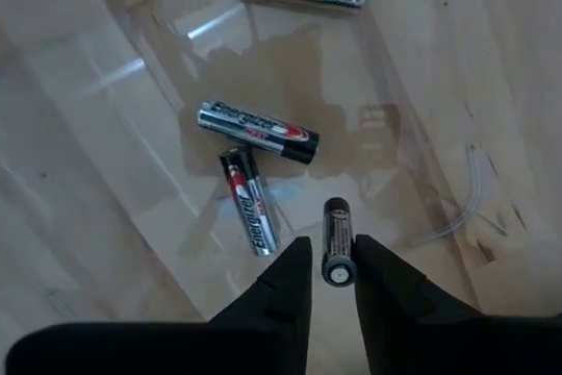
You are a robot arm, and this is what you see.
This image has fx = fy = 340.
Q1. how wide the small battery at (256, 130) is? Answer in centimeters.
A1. The small battery at (256, 130) measures 1.2 cm across.

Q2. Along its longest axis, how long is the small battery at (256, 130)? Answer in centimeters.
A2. The estimated length of the small battery at (256, 130) is 4.8 cm.

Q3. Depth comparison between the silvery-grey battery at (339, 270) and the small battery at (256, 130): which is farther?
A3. Between the silvery-grey battery at (339, 270) and the small battery at (256, 130), the one lying at greater depth is the small battery.

